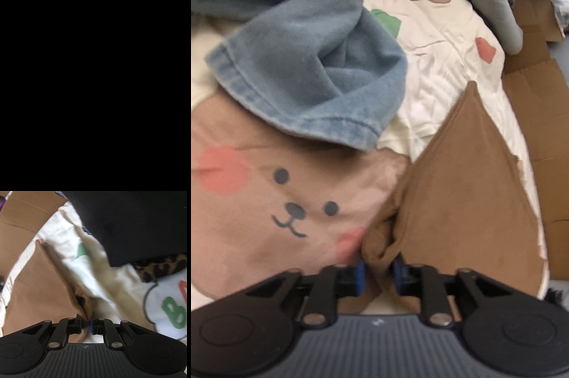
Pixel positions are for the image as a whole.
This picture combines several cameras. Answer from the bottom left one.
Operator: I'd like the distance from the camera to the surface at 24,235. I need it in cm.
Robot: Estimated at 36.2 centimeters.
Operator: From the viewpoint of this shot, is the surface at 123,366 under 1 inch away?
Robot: No
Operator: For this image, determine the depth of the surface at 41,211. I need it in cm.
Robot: 29.8 centimeters.
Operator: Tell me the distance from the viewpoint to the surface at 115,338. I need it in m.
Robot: The surface at 115,338 sits about 0.065 meters away.
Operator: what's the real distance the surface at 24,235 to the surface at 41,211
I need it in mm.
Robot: The distance is about 137 millimeters.
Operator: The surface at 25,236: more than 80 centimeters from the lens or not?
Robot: No
